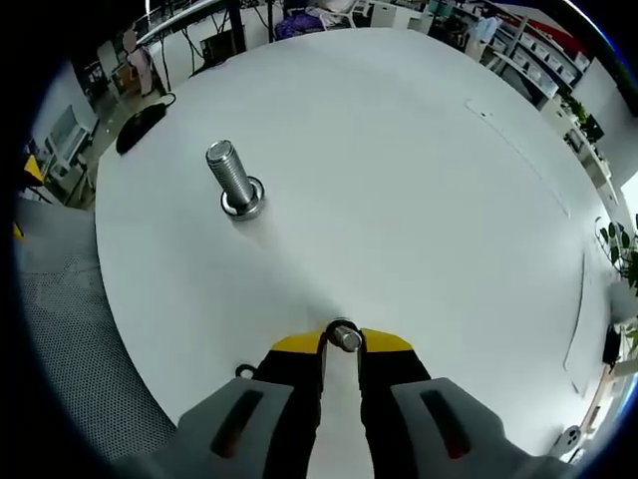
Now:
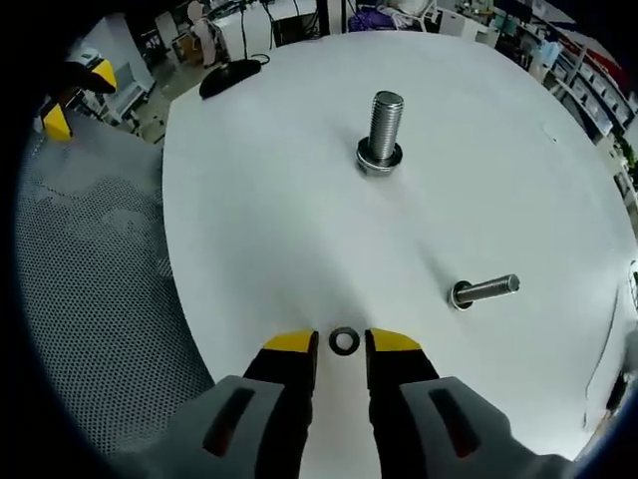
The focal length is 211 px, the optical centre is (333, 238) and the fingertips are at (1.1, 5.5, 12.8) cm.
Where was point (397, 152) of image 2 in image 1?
[255, 192]
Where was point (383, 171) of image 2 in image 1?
[252, 213]
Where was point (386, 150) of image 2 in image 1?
[245, 194]
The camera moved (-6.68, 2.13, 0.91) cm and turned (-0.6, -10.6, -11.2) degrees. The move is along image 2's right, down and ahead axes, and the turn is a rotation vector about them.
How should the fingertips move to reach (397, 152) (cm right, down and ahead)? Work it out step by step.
In image 1: (255, 192)
Lens distortion: too large to triangulate
Depth by eye ≈ 14.7 cm
Right of the camera ≈ 4.9 cm
Down from the camera ≈ -6.6 cm
From the fingertips = (right, down, depth) − fingertips = (4.9, -6.6, 14.7) − (1.1, 5.5, 12.8) = (3.8, -12.1, 1.9) cm
Between the fingers? no
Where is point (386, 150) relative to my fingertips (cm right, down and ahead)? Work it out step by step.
In image 1: (245, 194)
Lens distortion: too large to triangulate
Depth by eye ≈ 13.8 cm
Right of the camera ≈ 3.7 cm
Down from the camera ≈ -6.3 cm
From the fingertips = (right, down, depth) − fingertips = (3.7, -6.3, 13.8) − (1.1, 5.5, 12.8) = (2.6, -11.8, 1.0) cm
Between the fingers? no
